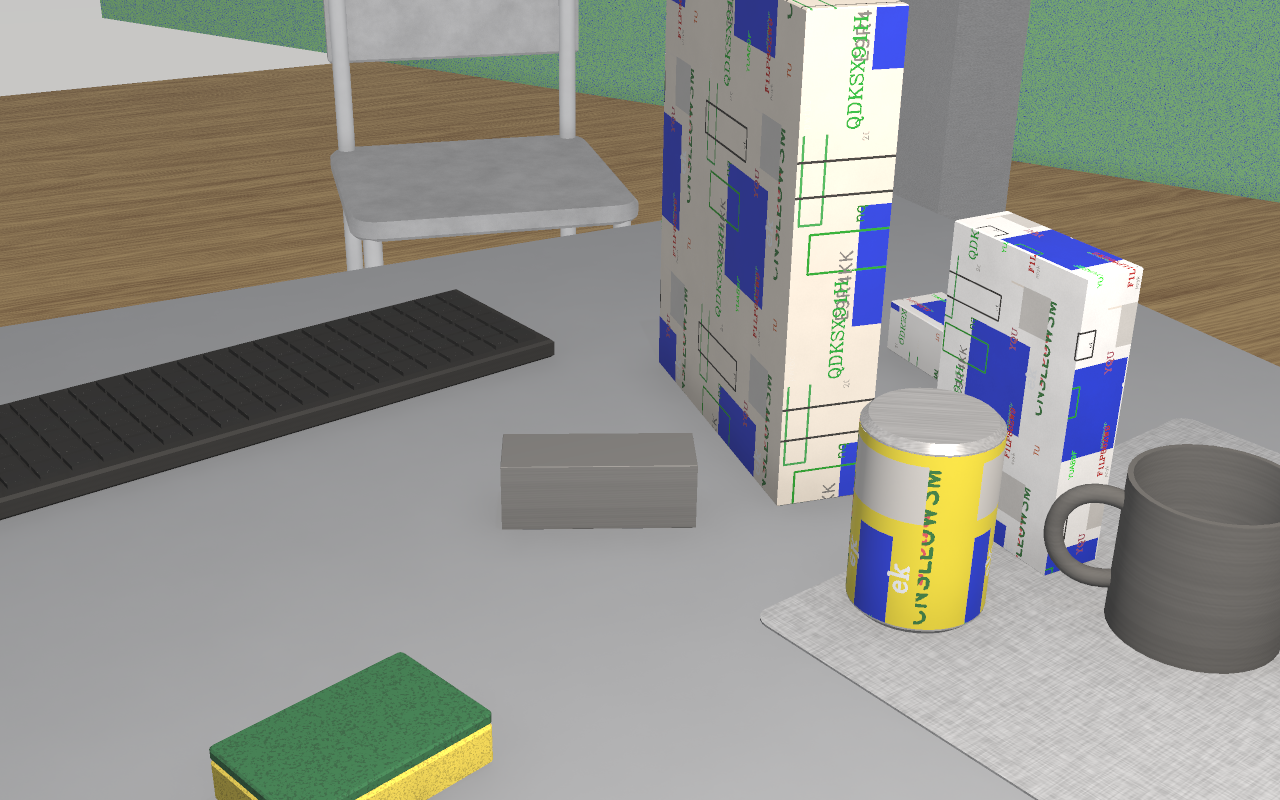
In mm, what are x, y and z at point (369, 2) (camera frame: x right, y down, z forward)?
(-439, -645, 2469)

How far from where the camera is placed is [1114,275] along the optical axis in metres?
0.775

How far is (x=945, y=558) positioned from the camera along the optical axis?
0.766 meters

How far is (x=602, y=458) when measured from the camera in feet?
2.874

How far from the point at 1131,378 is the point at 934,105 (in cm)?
199.2

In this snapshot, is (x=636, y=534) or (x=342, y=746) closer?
(x=342, y=746)

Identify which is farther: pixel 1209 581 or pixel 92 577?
pixel 92 577

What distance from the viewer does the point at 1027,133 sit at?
13.612 feet

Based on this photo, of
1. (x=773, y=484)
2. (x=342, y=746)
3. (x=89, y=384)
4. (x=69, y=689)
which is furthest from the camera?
(x=89, y=384)

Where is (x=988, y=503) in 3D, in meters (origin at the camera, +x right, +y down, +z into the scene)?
(0.175, 0.052, 0.764)

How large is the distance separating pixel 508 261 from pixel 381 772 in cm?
70.5

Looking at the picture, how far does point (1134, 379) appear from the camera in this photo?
1.087 metres

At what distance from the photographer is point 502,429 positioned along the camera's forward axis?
1000 mm

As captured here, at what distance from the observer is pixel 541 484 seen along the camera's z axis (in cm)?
87.0

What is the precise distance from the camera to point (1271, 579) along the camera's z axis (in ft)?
2.430

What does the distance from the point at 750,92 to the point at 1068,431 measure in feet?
0.859

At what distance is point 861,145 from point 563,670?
1.062 feet

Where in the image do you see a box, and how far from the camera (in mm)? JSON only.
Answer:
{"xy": [779, 225], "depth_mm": 855}
